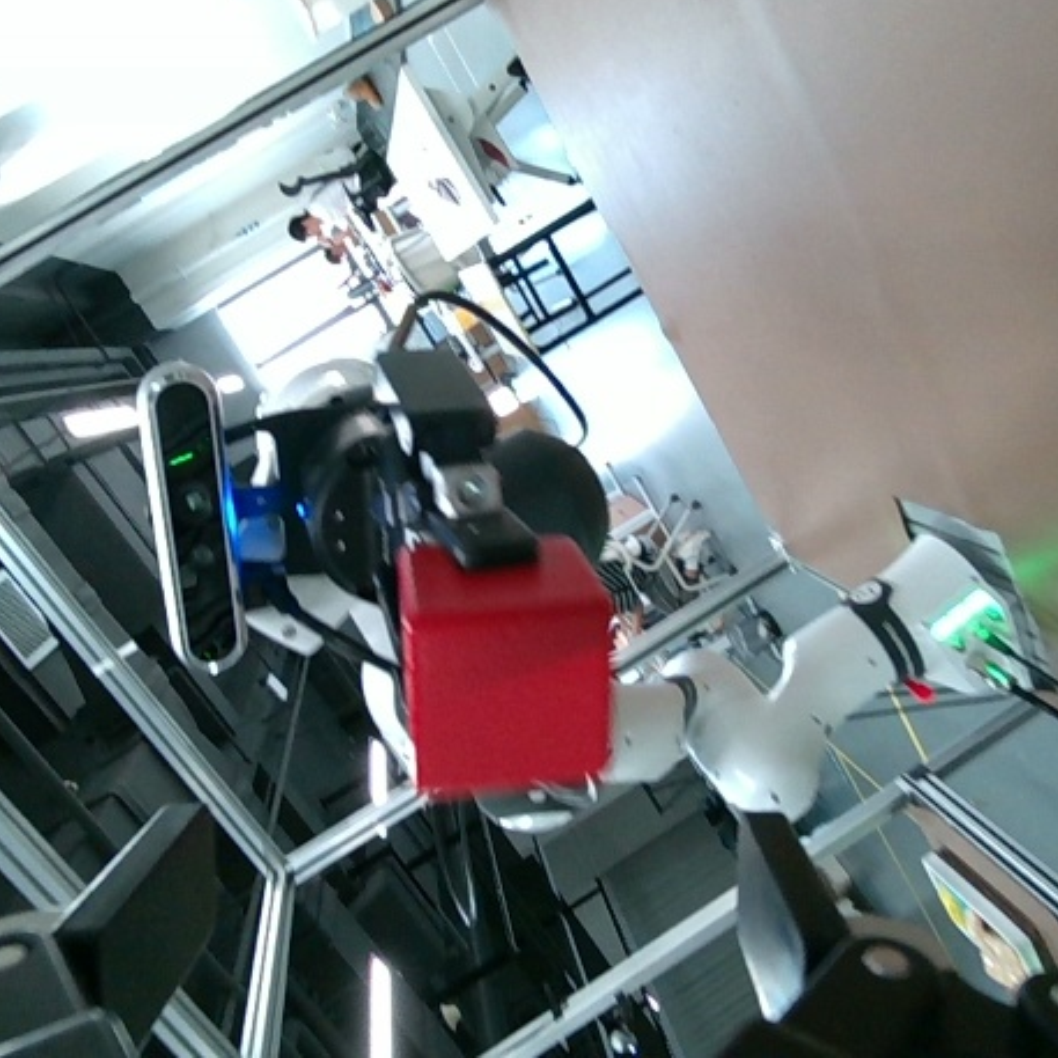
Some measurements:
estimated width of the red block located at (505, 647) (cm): 5
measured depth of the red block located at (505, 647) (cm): 22
